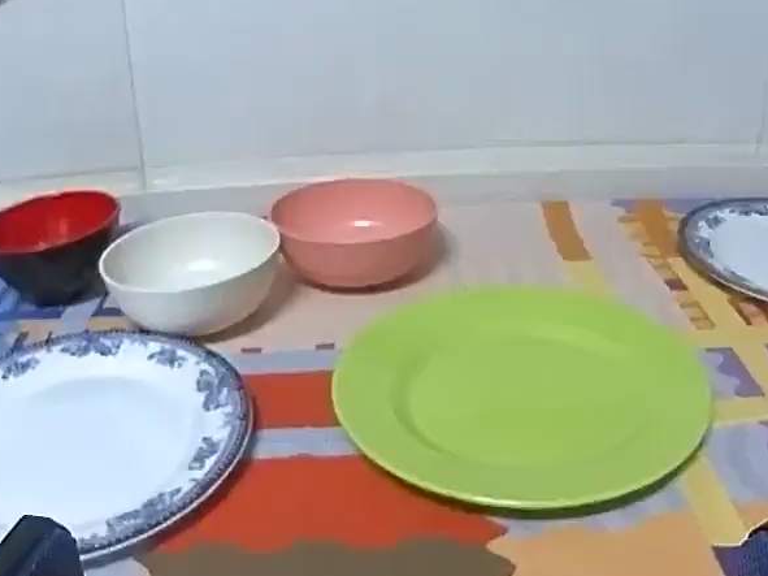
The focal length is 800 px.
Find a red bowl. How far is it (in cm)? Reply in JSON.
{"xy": [60, 272], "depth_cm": 55.8}
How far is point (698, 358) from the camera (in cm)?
50.8
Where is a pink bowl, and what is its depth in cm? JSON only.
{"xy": [364, 254], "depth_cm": 56.1}
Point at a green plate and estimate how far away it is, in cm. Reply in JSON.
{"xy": [486, 395], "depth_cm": 47.4}
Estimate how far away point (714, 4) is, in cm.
66.5
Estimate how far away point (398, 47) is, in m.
0.667
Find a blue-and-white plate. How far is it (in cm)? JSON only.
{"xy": [104, 436], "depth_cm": 44.3}
